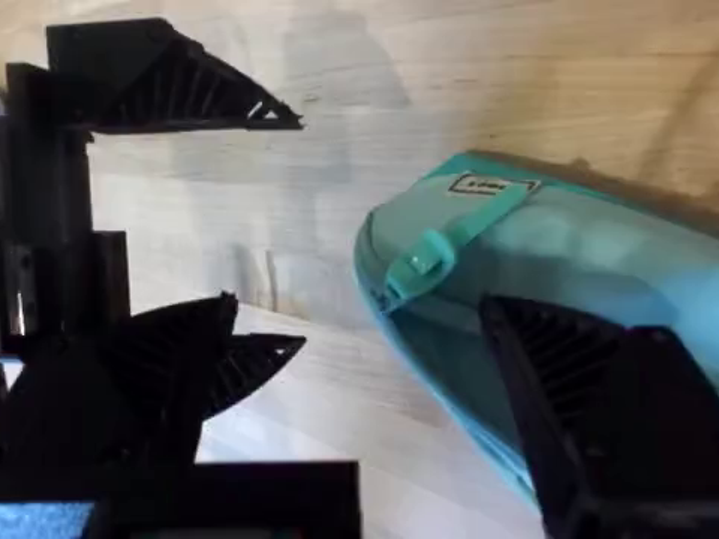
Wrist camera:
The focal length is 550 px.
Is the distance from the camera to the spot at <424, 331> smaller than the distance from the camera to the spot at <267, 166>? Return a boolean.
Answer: true
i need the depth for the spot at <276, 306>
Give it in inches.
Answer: 15.7 inches
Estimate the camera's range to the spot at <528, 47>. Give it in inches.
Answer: 9.9 inches
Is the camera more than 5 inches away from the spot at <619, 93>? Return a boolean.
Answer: true
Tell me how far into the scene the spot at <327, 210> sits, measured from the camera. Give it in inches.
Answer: 13.7 inches
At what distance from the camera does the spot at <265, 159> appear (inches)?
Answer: 14.6 inches
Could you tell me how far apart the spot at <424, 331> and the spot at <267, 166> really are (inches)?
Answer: 8.1 inches
